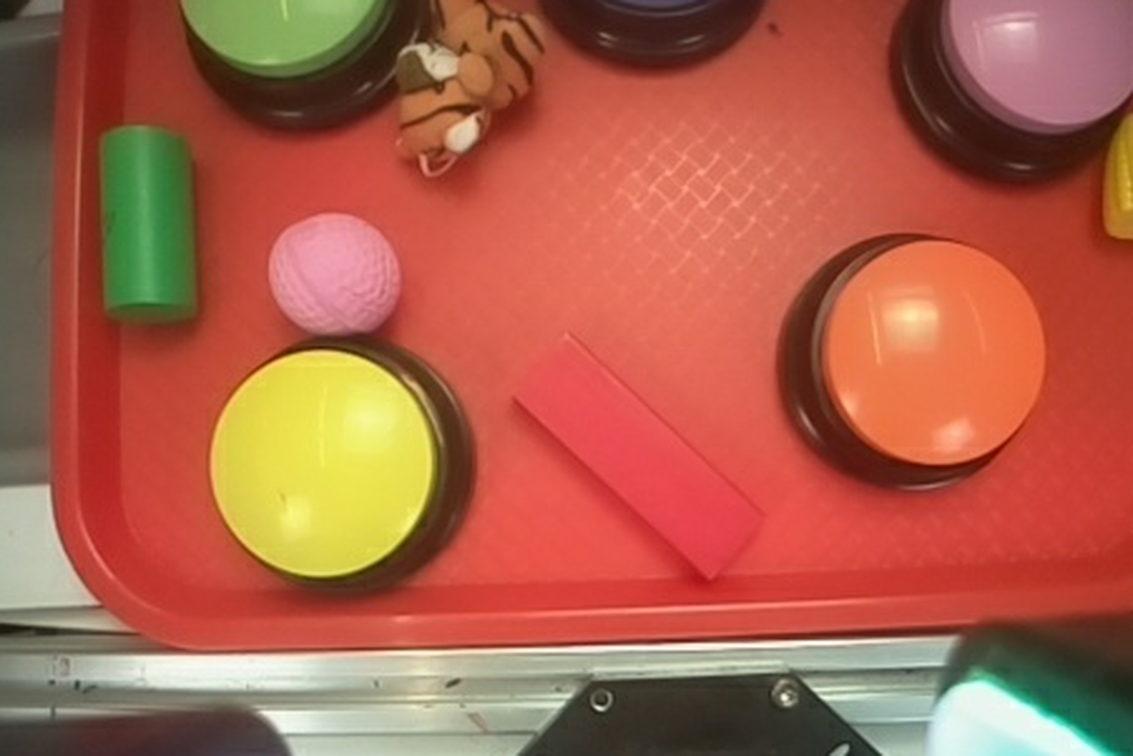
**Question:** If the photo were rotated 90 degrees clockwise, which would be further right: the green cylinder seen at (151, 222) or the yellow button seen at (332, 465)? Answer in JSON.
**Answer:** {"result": "the green cylinder"}

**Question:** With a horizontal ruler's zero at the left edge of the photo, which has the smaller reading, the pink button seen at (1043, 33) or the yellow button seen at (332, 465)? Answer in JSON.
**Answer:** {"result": "the yellow button"}

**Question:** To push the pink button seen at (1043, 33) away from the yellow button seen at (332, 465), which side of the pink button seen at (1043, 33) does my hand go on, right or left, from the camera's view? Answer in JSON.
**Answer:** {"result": "left"}

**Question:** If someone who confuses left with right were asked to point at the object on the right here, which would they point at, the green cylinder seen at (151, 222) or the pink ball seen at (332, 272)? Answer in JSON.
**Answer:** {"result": "the green cylinder"}

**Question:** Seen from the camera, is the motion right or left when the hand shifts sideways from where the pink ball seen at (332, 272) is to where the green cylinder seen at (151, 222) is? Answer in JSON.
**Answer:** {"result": "left"}

